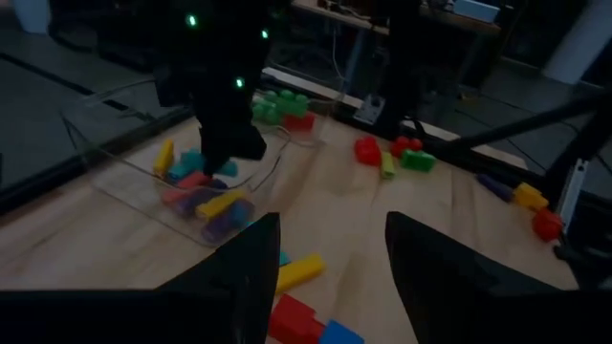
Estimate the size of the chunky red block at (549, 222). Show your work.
True span ≈ 5.3 cm
Opposite edges: (537, 235), (557, 215)
Span in pixels = √((557 - 537)² + (235 - 215)²) = 28 px
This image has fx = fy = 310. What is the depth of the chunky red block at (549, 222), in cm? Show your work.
Distance from the camera = focal length × true span / span in pixels = 310 × 5.3 / 28 = 58.7 cm
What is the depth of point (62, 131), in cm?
182.8
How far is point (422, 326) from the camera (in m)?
0.08
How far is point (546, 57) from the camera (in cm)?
422.4
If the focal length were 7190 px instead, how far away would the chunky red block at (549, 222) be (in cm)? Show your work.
Distance from the camera = focal length × true span / span in pixels = 7190 × 5.3 / 28 = 1361.0 cm
